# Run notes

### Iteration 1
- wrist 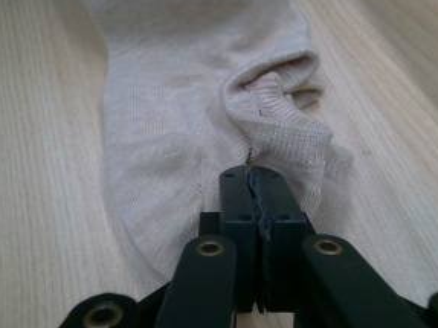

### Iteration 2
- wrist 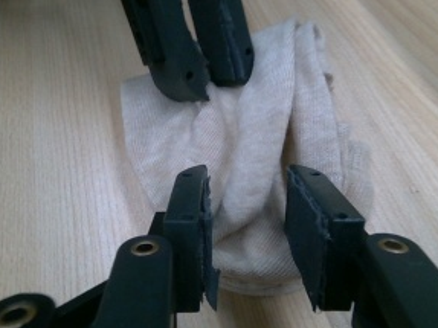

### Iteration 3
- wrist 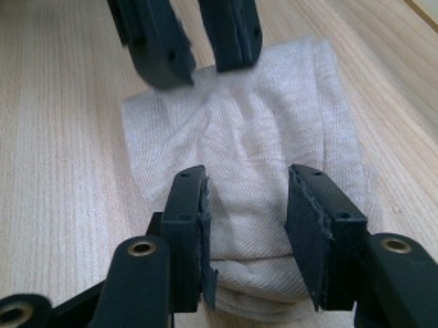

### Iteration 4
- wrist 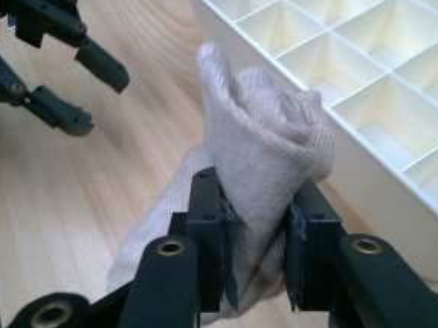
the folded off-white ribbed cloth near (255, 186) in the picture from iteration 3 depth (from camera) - 3.8 inches.
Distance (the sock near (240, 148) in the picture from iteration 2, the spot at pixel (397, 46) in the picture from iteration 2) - 4.4 inches.
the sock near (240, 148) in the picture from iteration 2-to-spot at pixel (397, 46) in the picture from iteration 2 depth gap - 2.3 inches.
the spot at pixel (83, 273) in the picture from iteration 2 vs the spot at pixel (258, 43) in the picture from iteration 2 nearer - The spot at pixel (83, 273) in the picture from iteration 2.
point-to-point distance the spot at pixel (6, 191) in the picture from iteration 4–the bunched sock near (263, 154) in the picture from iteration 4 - 10.9 inches.
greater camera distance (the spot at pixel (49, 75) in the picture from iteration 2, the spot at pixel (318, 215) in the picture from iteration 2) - The spot at pixel (49, 75) in the picture from iteration 2.
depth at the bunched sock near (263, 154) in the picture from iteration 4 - 3.1 inches.
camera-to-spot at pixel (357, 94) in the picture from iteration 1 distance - 5.2 inches.
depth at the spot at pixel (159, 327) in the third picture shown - 1.8 inches.
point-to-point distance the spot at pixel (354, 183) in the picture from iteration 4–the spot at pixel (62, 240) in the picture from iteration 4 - 8.1 inches.
